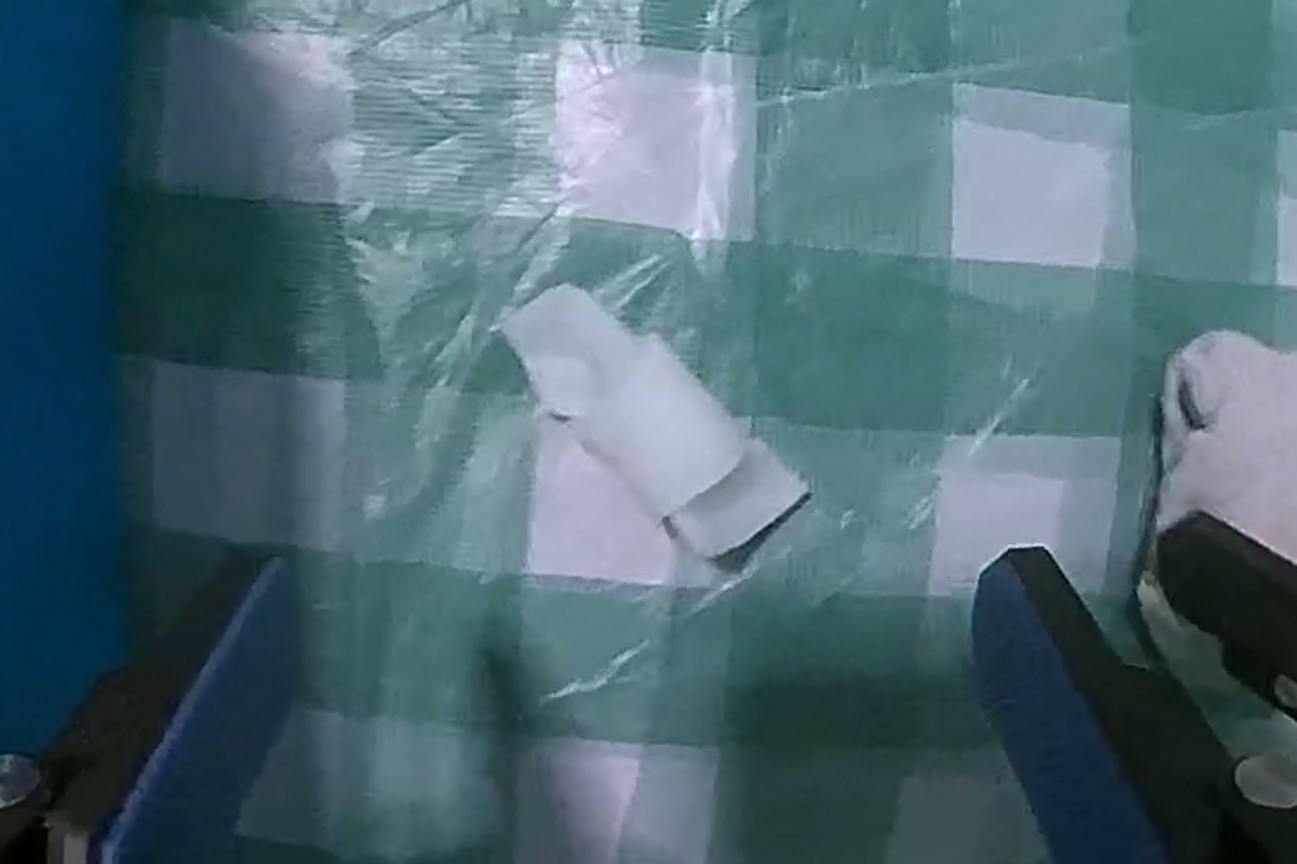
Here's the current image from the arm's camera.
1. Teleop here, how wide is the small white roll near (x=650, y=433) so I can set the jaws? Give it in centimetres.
2.1cm
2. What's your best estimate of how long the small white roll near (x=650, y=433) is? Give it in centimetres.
5.6cm
